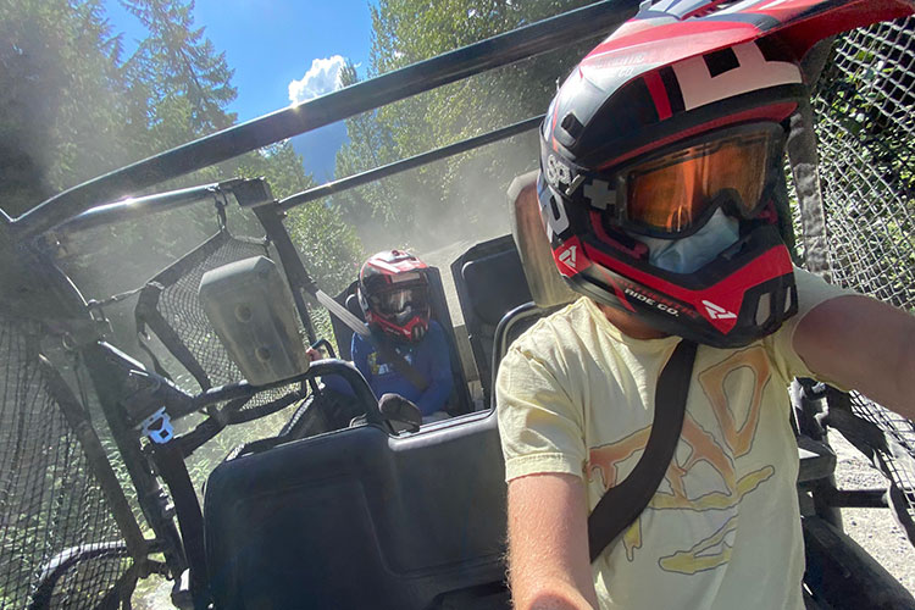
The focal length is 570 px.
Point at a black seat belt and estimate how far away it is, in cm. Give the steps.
Location: (652, 456)
Edge pixels: (593, 559), (693, 344)
Size in the image = √((693 - 593)² + (559 - 344)²) = 237 px
Real size ≈ 30.6 cm
Distance = focal length · real size / size in the image = 570 · 30.6 / 237 = 73.6 cm
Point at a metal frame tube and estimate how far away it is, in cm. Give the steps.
Location: (409, 164)
Edge pixels: (279, 205), (541, 120)
Size in the image = √((541 - 279)² + (205 - 120)²) = 275 px
Real size ≈ 83.7 cm
Distance = focal length · real size / size in the image = 570 · 83.7 / 275 = 173.5 cm
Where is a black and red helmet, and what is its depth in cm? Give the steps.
Location: (395, 294)
Edge pixels: (382, 251), (411, 340)
Size in the image = √((411 - 382)² + (340 - 251)²) = 94 px
Real size ≈ 30.5 cm
Distance = focal length · real size / size in the image = 570 · 30.5 / 94 = 184.9 cm
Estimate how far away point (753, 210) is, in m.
0.750
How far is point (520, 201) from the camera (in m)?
0.926
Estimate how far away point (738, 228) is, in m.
0.746
